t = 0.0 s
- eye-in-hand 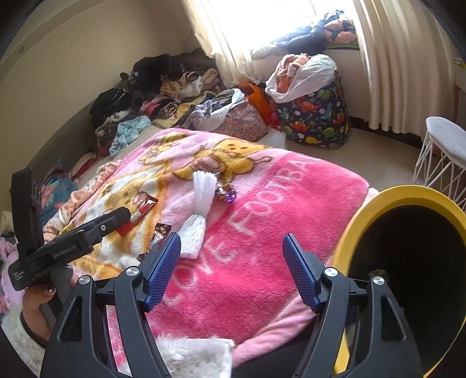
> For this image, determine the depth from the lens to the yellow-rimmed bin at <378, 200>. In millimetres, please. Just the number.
160
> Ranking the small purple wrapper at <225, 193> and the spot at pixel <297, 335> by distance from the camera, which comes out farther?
small purple wrapper at <225, 193>
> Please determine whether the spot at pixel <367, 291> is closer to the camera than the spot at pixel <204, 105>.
yes
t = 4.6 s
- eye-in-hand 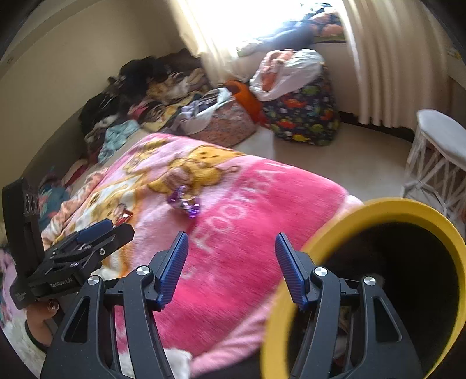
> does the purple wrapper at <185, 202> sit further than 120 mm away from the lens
yes
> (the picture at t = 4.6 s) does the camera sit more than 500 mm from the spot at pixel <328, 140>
yes
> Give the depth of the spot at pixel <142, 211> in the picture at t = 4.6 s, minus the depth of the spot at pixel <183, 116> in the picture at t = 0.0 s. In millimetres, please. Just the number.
-1168
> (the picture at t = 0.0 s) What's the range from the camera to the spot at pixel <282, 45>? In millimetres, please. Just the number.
1070
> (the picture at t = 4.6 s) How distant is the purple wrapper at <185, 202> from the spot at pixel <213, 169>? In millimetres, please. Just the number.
99
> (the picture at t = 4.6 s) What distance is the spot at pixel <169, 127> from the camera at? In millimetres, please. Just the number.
1503
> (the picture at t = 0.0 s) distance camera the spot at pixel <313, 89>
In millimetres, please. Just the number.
808
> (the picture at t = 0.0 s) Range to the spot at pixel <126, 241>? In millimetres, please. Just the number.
297
